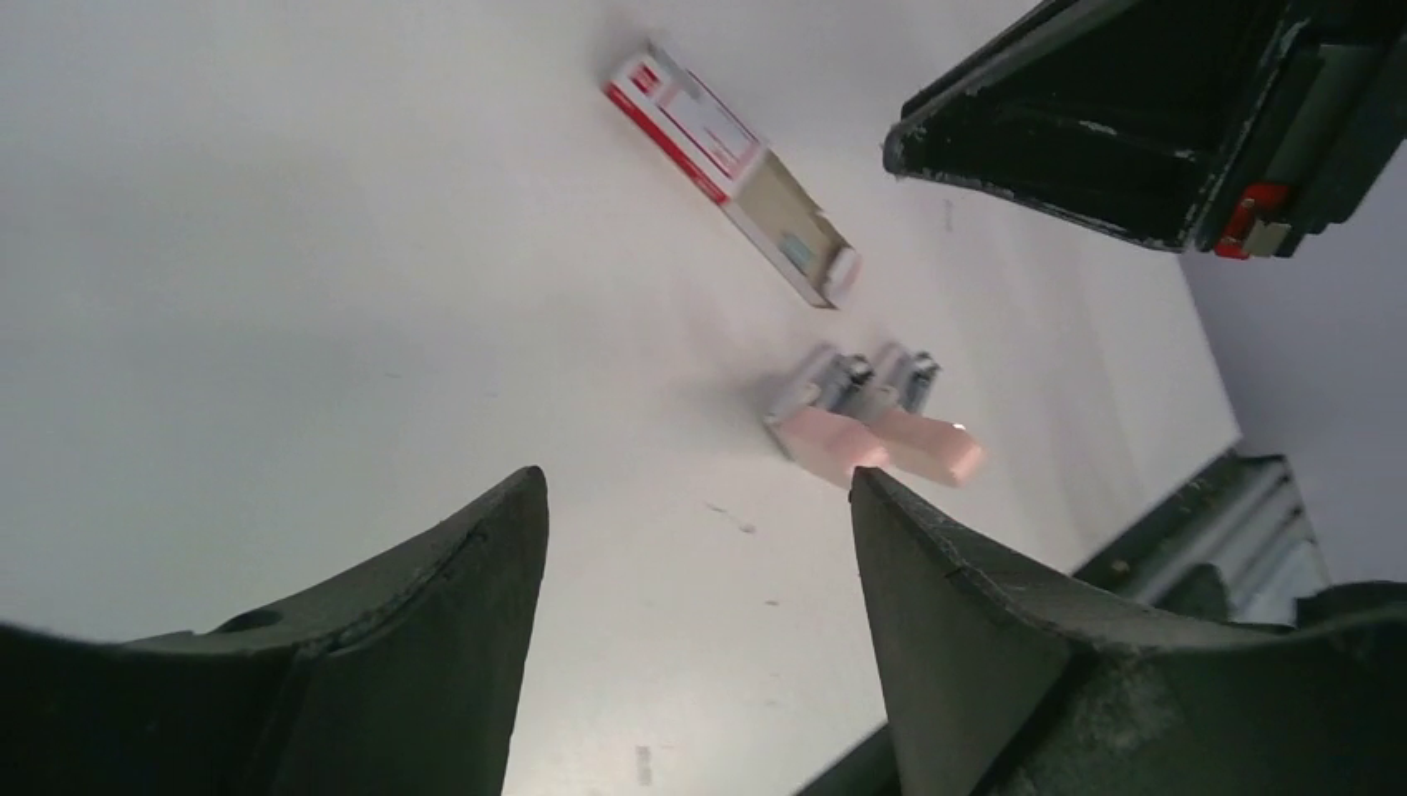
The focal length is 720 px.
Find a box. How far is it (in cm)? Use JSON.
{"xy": [720, 153], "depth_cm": 30.2}
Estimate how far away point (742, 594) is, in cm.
27.7
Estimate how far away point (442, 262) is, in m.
0.24
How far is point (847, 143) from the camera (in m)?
0.38
